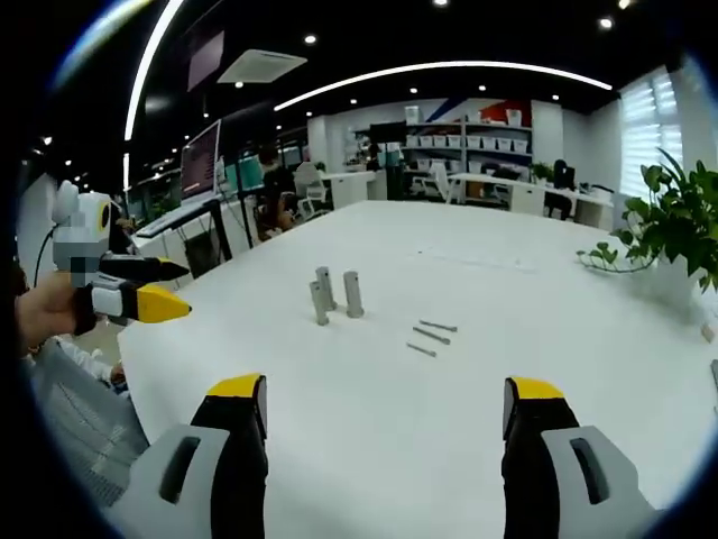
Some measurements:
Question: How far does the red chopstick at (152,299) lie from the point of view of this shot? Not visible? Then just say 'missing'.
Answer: missing

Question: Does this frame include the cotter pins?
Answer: yes

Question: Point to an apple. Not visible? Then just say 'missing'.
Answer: missing

